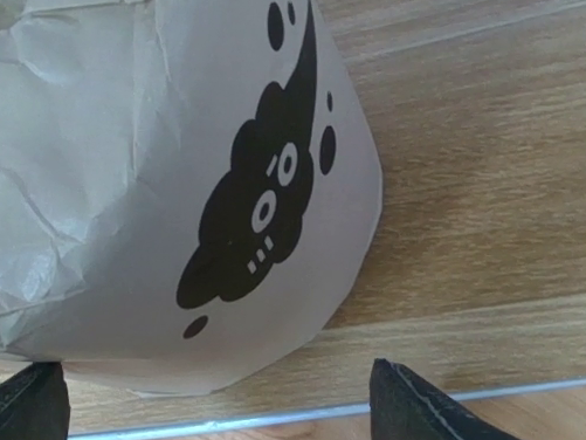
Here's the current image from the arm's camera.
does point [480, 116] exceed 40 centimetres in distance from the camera no
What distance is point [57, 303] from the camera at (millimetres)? 105 millimetres
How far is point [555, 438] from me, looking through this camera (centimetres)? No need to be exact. 19 centimetres
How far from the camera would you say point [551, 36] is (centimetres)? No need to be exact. 21 centimetres
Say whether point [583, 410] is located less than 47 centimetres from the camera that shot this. yes
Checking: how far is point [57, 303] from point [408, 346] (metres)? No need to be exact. 0.11 metres
